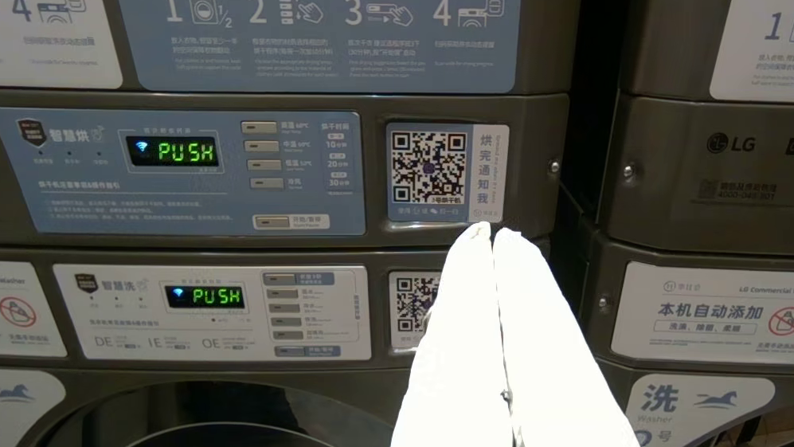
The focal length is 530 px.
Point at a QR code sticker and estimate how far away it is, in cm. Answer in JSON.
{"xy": [428, 153], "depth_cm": 43.2}
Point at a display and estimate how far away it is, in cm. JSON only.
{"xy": [154, 151], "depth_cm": 41.7}
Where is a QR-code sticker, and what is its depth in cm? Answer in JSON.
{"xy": [413, 284], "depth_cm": 49.0}
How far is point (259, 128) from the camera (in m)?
0.409
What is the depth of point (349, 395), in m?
0.548
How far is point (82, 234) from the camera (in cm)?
45.4
